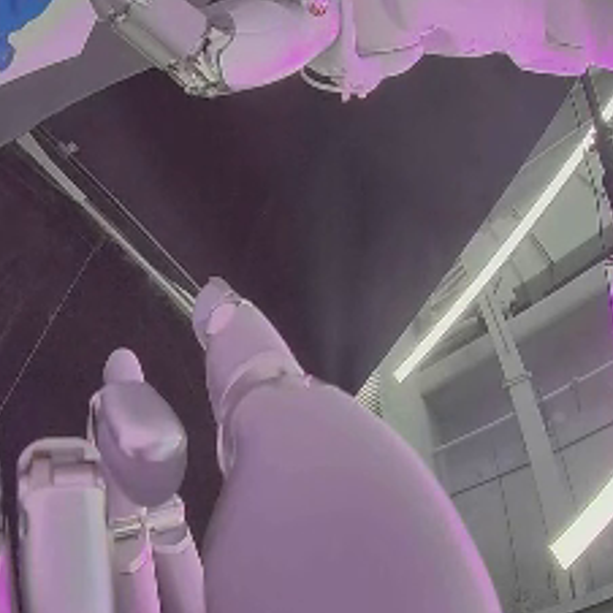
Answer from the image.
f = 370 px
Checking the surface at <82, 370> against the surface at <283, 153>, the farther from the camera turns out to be the surface at <283, 153>.
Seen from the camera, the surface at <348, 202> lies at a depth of 129.2 cm.
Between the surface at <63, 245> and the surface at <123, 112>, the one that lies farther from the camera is the surface at <123, 112>.
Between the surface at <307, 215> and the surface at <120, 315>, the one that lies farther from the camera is the surface at <307, 215>.
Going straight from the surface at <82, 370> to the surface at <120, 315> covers 15.2 cm.
